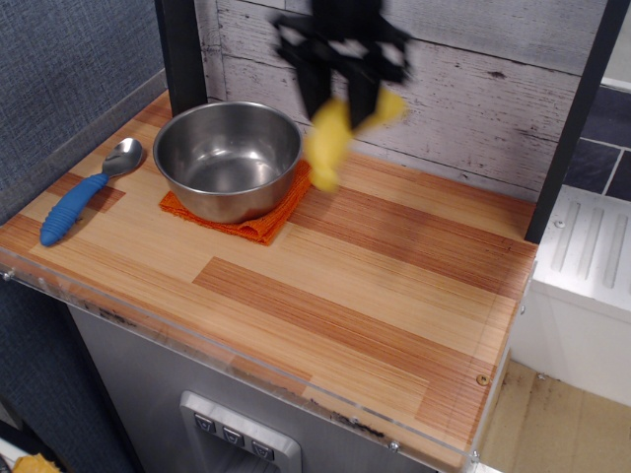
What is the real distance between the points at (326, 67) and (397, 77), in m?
0.05
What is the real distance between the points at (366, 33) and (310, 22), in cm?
3.5
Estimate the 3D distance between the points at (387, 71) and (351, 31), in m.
0.03
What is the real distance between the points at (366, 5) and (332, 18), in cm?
2.4
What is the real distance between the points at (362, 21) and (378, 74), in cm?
3.3
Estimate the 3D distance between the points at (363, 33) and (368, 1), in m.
0.02
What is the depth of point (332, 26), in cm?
35.6
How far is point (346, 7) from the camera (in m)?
0.34
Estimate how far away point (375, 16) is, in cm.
37.2
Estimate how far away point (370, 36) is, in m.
0.35
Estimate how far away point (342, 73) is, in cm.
38.1
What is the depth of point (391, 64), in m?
0.36
